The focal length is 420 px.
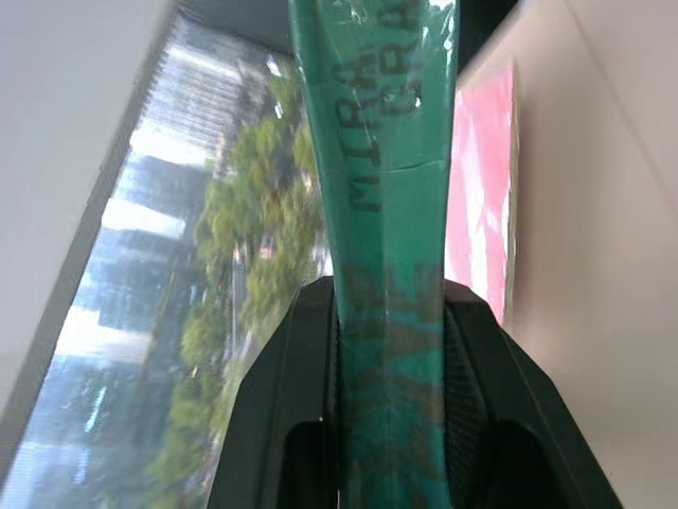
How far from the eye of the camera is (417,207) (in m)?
0.067

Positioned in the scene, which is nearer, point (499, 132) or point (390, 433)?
point (390, 433)

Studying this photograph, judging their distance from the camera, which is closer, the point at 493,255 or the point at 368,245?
the point at 368,245

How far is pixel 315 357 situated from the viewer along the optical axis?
0.062m

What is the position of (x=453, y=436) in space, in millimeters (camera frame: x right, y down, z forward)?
(18, 28, 64)

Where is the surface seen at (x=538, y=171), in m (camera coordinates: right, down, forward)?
(0.185, -0.079, 0.384)

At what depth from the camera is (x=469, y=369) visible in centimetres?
6.1

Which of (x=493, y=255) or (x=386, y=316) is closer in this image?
(x=386, y=316)

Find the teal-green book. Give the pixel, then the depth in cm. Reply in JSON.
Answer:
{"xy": [384, 159], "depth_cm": 6.6}

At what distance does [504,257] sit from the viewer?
33.9 cm

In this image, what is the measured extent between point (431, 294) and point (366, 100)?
1.28 inches

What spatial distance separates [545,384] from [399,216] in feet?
0.107

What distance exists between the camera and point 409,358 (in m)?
0.068

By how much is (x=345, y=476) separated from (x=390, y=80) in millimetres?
65

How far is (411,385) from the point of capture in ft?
0.224

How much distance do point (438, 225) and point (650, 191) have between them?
30.7 cm

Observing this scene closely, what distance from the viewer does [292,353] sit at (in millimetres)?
63

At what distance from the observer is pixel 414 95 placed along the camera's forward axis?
65mm
